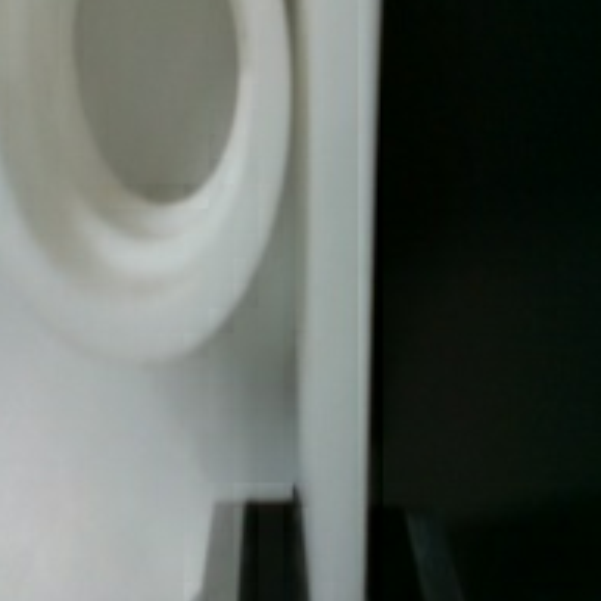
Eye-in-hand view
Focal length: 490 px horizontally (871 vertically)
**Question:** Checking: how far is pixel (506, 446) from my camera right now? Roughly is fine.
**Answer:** around 4 inches

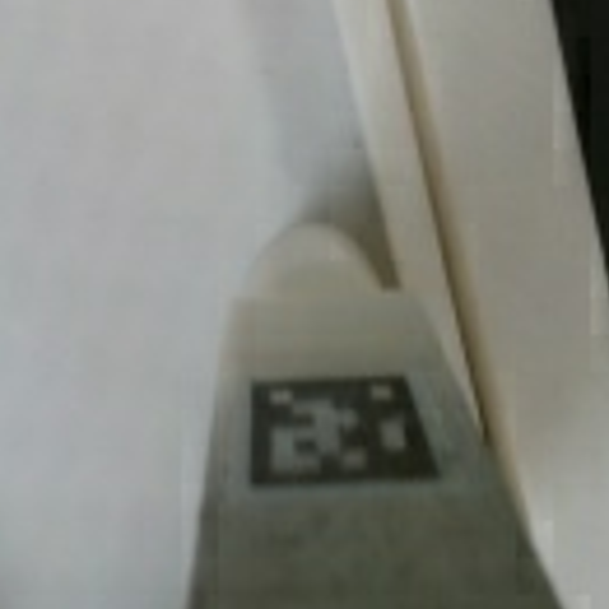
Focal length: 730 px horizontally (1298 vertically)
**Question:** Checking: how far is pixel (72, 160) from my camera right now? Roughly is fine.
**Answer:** around 5 inches

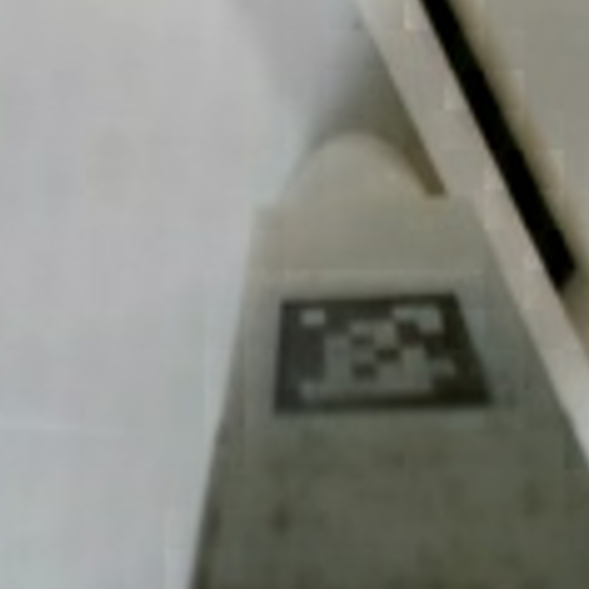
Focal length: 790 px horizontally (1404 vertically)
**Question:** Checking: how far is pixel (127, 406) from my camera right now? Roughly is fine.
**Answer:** around 6 inches

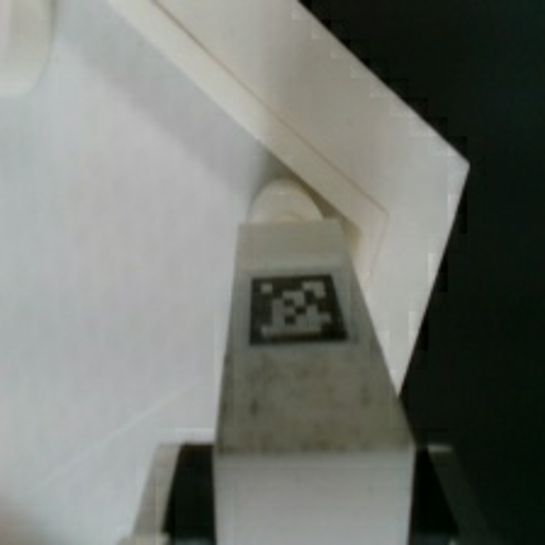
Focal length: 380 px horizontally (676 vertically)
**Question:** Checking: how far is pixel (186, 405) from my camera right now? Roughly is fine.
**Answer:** around 6 inches

